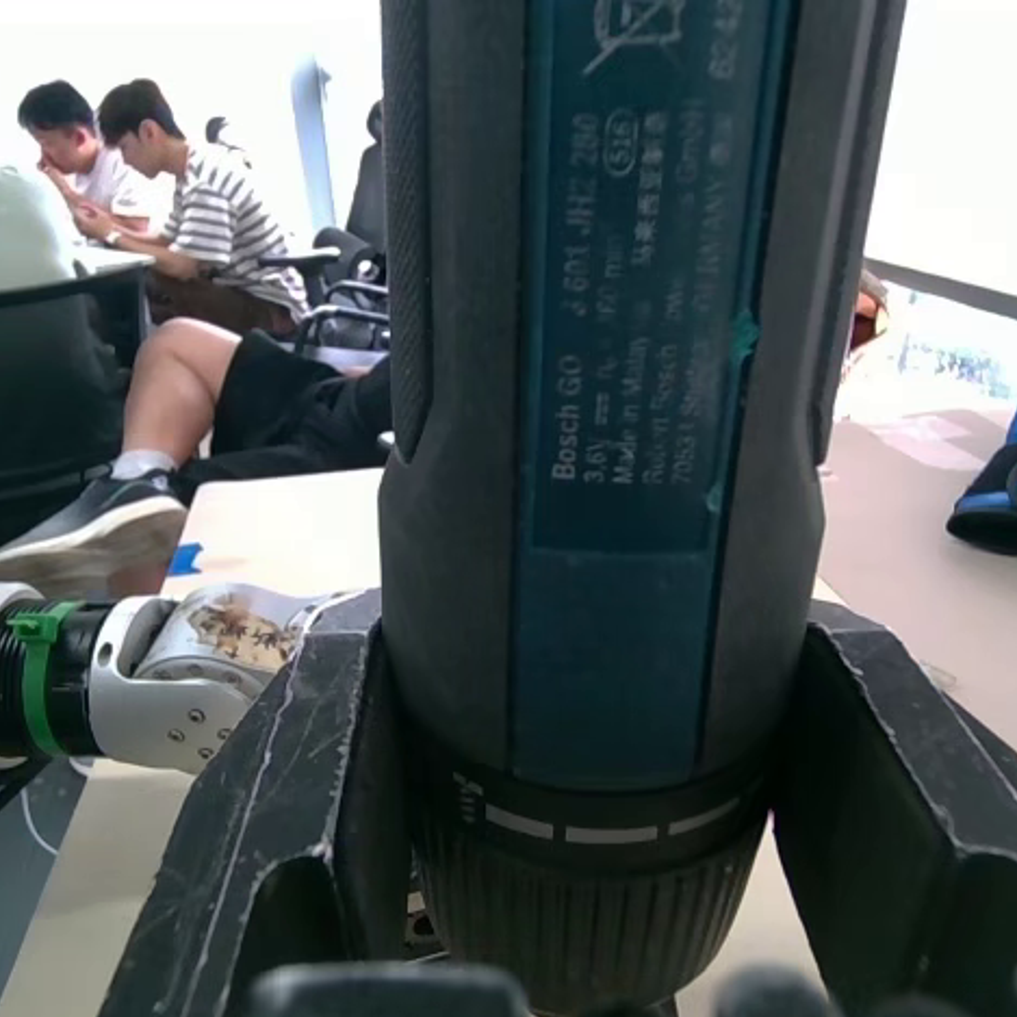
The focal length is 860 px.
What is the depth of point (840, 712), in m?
0.069
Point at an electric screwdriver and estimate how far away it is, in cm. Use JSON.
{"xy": [623, 259], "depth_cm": 5.7}
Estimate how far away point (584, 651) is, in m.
0.065
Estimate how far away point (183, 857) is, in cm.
5.8
